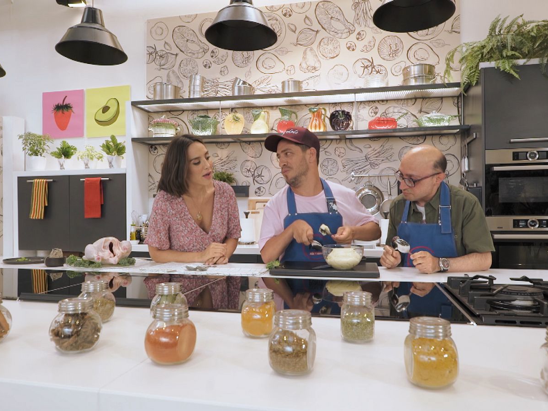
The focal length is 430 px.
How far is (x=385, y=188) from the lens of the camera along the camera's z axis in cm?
425

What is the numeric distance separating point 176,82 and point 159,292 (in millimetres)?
3957

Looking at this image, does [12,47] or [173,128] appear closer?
[173,128]

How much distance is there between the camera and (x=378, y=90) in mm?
3852

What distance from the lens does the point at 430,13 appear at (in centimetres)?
193

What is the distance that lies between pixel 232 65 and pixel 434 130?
7.15ft

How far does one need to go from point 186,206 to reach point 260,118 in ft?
5.88

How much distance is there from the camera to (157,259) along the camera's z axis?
2527 millimetres

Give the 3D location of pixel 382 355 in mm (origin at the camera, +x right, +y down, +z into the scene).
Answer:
(230, 318, 902)

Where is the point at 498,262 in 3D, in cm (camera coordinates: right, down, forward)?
(177, 45, 335)

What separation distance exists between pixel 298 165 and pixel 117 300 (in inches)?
57.6

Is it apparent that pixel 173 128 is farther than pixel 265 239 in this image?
Yes

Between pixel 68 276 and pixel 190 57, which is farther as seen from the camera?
pixel 190 57

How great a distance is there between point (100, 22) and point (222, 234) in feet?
4.71

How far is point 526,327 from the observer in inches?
42.0

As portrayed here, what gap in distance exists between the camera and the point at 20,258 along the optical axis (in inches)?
101

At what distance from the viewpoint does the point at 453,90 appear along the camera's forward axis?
12.6 feet

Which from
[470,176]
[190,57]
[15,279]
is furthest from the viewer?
[190,57]

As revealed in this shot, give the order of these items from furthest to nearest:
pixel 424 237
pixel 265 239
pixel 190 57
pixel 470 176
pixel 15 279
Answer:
pixel 190 57, pixel 470 176, pixel 265 239, pixel 424 237, pixel 15 279

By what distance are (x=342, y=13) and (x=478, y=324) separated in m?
3.93

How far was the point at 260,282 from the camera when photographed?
168 centimetres

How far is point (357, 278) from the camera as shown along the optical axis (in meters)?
1.75

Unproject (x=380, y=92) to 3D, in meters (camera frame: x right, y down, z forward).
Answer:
(0.98, -1.03, 3.92)
